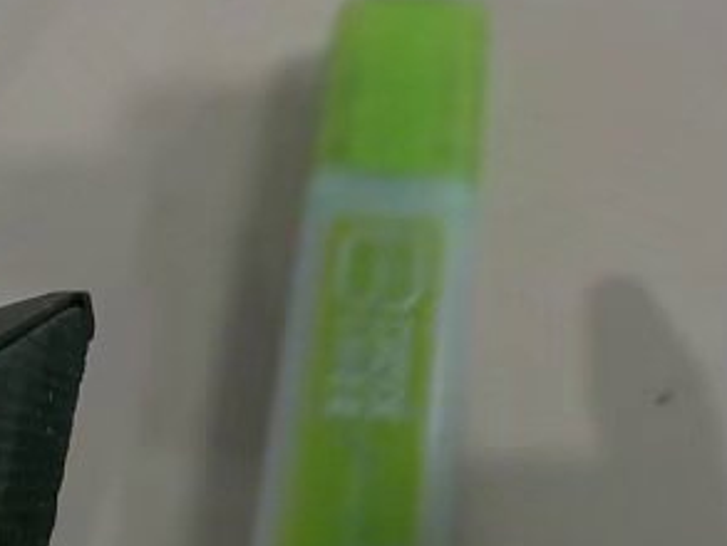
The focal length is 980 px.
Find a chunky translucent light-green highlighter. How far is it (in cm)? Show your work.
Pixel: (370, 368)
Edge pixels: (278, 366), (457, 389)
Size in the image = √((457 − 278)² + (389 − 366)²) = 180 px
Real size ≈ 2.2 cm
Distance = focal length × real size / size in the image = 980 × 2.2 / 180 = 12.0 cm
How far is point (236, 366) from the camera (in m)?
0.14
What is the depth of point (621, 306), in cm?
13.5
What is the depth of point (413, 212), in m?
0.12
